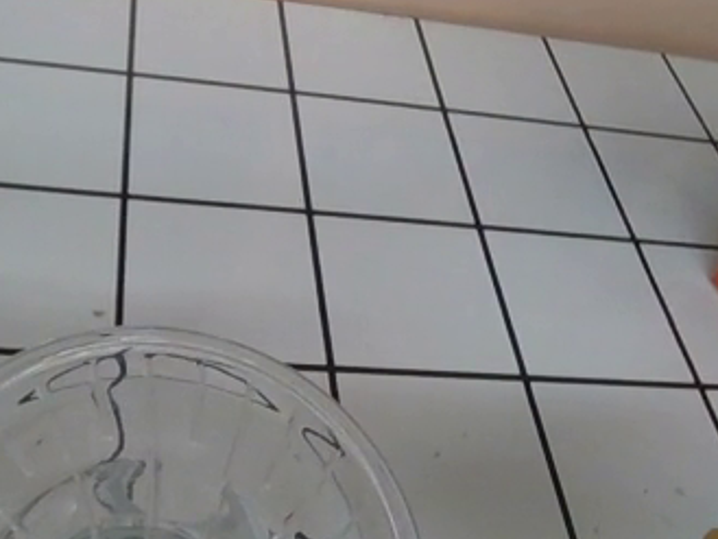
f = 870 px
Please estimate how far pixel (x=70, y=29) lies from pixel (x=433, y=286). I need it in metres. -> 0.271 m
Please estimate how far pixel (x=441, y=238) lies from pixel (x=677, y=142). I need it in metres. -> 0.221 m
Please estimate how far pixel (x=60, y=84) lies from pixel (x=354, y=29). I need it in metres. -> 0.211 m
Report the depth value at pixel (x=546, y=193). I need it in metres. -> 0.537 m
